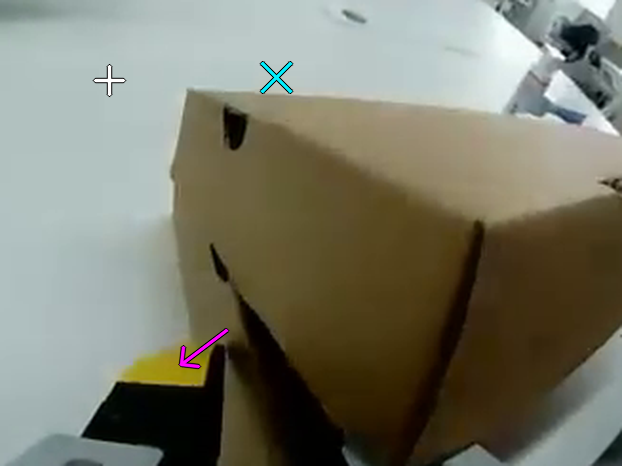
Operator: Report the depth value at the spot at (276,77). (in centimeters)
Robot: 35.4
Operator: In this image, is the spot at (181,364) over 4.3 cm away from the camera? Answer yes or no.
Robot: yes
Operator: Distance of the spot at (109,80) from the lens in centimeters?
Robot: 27.6
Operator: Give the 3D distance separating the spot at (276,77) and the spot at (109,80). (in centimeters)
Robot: 15.3
